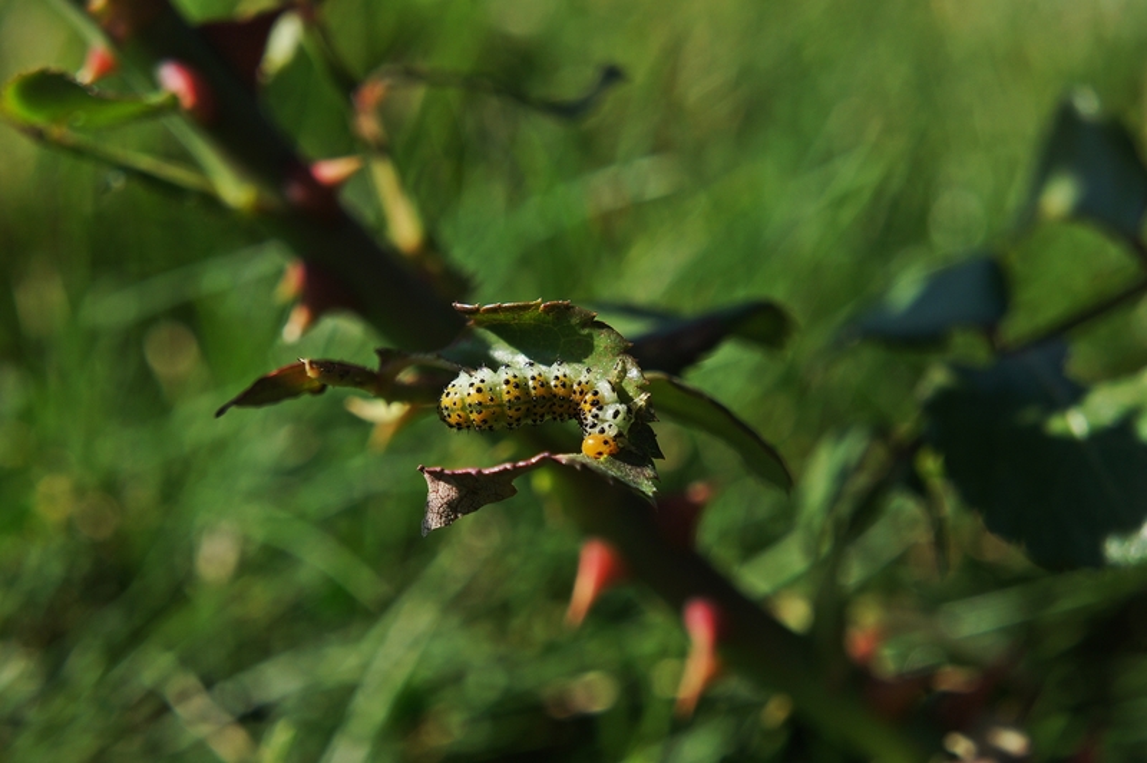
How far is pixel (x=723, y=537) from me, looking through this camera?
roughly 9.4 in
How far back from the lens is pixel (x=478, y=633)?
roughly 8.8 in
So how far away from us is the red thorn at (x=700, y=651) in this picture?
roughly 6.2 in
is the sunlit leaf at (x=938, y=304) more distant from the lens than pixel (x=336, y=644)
no
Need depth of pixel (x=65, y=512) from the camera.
roughly 9.1 in
